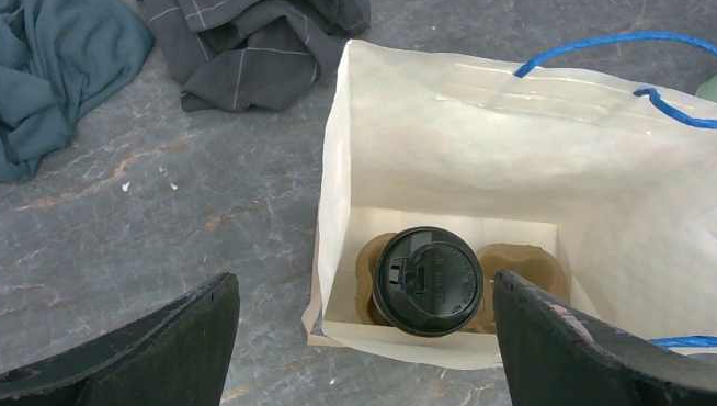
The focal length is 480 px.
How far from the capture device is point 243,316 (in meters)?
0.46

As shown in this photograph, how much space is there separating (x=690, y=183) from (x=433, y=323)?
7.83 inches

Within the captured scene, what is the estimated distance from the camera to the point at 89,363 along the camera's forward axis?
8.0 centimetres

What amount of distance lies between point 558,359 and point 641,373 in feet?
0.09

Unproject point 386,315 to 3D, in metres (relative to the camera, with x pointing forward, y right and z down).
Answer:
(0.369, 0.022, 0.088)

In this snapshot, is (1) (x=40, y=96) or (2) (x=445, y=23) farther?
(2) (x=445, y=23)

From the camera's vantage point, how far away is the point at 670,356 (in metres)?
0.08

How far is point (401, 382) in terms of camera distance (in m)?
0.46

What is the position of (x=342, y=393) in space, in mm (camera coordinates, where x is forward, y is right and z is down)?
(448, -15, 183)

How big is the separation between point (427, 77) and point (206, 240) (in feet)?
0.99

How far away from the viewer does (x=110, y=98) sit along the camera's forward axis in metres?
0.53

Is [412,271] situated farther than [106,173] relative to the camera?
No

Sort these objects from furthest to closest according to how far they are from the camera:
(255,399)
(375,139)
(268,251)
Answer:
(268,251) > (255,399) > (375,139)

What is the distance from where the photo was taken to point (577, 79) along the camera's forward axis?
276 millimetres

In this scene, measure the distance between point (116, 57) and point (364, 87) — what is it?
0.36 m

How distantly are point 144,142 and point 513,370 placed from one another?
0.49m

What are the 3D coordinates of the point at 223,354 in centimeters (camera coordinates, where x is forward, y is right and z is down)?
(13.2, -3.8, 4.3)

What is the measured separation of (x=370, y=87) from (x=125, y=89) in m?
0.36

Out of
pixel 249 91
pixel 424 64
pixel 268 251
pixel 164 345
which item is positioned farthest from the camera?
pixel 249 91

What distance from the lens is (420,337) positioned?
0.37 meters

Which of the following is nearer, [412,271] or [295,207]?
[412,271]

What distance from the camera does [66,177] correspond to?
48.8 centimetres

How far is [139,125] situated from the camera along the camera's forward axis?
0.52 m
